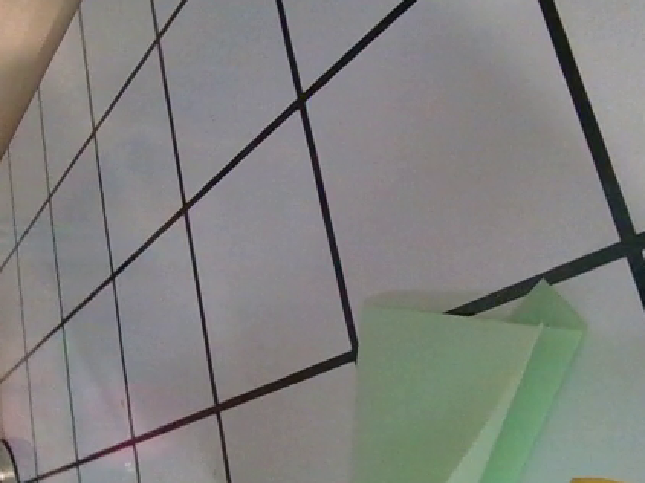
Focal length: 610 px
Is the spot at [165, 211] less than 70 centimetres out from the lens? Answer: yes
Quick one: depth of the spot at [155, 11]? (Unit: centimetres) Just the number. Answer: 34.8
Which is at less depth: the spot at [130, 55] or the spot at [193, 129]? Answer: spot at [193, 129]
